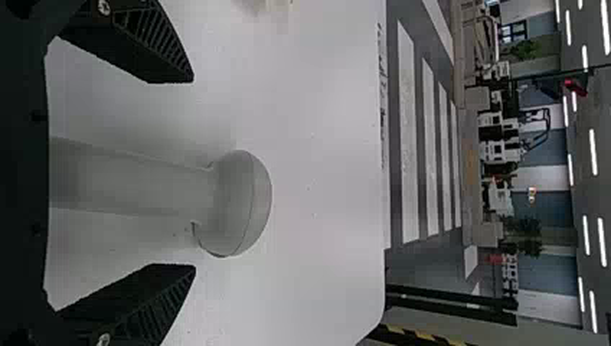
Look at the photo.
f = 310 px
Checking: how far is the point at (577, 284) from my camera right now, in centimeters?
about 1110.7 cm

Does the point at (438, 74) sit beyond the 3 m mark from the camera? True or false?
true

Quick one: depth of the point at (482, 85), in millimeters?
about 6389 mm

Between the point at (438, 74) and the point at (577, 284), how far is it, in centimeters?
about 1136.3 cm

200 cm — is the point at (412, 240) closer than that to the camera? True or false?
false

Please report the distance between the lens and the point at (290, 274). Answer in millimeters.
about 320 mm

